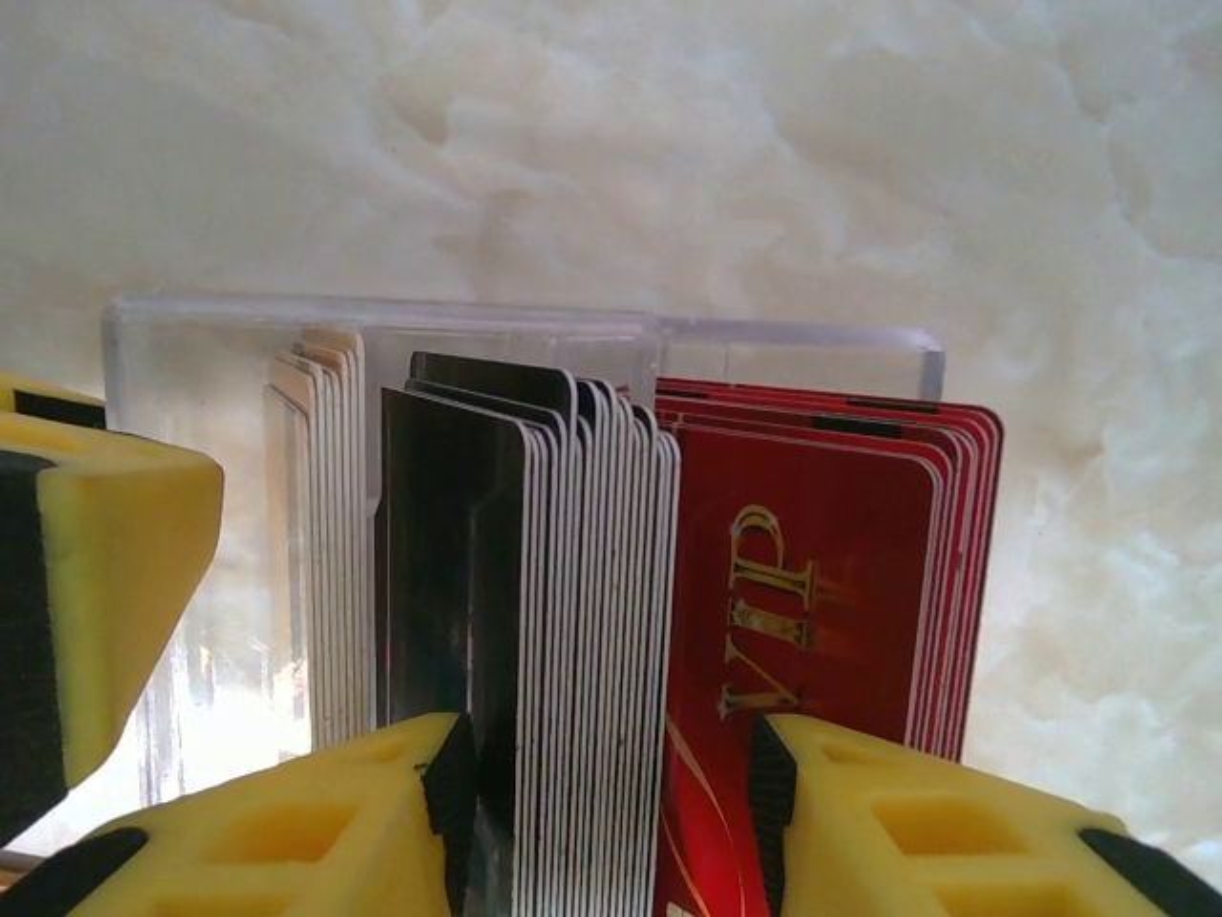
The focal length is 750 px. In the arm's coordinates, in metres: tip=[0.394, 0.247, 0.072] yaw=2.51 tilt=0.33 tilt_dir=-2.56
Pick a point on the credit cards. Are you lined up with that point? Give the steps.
Credit cards: at (575, 554)
Where the gripper would land: (616, 750)
Offset right in the image ≈ -0.005 m
Offset up in the image ≈ 0.027 m
Image right, in the arm's axes = (cos(yaw), sin(yaw)) = (cos(2.51), sin(2.51)) = (-0.807, 0.590)
Image up, in the arm's axes = (-sin(yaw), cos(yaw)) = (-0.590, -0.807)
Move = offset right × image right + offset up × image up = -0.005 × (-0.807, 0.590) + 0.027 × (-0.590, -0.807) = (-0.012, -0.025) m
Goal = tip + move = (0.394, 0.247) + (-0.012, -0.025) = (0.382, 0.222) m
Distance to move = √((-0.012)² + (-0.025)²) = 0.028 m
Lined up (within 0.02 m)? 0.028 ≥ 0.02, so no
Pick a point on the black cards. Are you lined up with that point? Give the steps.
Black cards: at (449, 575)
Where the gripper would land: (616, 750)
Offset right in the image ≈ -0.020 m
Offset up in the image ≈ 0.021 m
Image right, in the arm's axes = (cos(yaw), sin(yaw)) = (cos(2.51), sin(2.51)) = (-0.807, 0.590)
Image up, in the arm's axes = (-sin(yaw), cos(yaw)) = (-0.590, -0.807)
Move = offset right × image right + offset up × image up = -0.020 × (-0.807, 0.590) + 0.021 × (-0.590, -0.807) = (0.004, -0.029) m
Goal = tip + move = (0.394, 0.247) + (0.004, -0.029) = (0.398, 0.218) m
Distance to move = √(0.004² + (-0.029)²) = 0.029 m
Lined up (within 0.02 m)? 0.029 ≥ 0.02, so no
